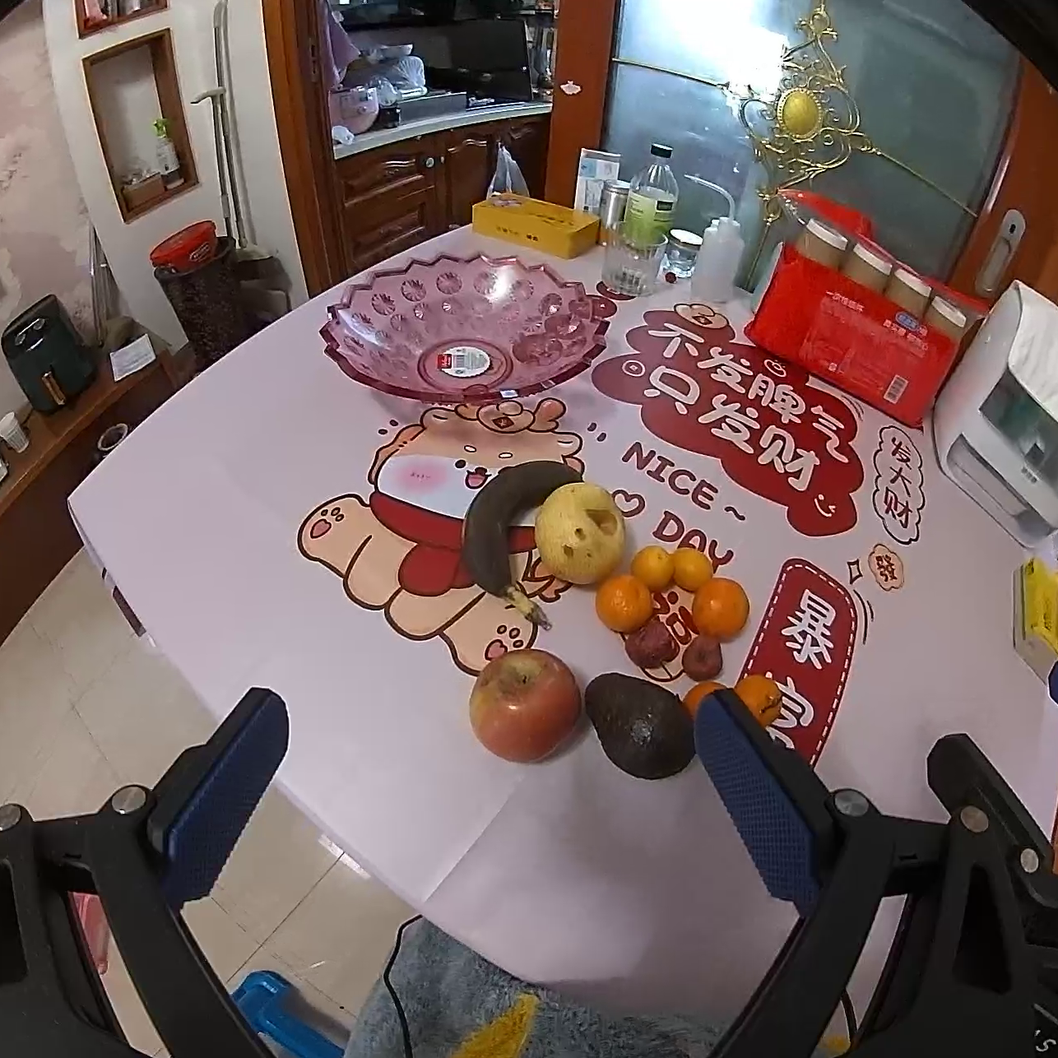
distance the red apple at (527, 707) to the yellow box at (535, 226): 68.2cm
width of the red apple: 6.8cm
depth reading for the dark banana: 36.9cm
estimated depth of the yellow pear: 33.2cm
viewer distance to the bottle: 56.9cm
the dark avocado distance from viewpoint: 27.5cm
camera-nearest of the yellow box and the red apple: the red apple
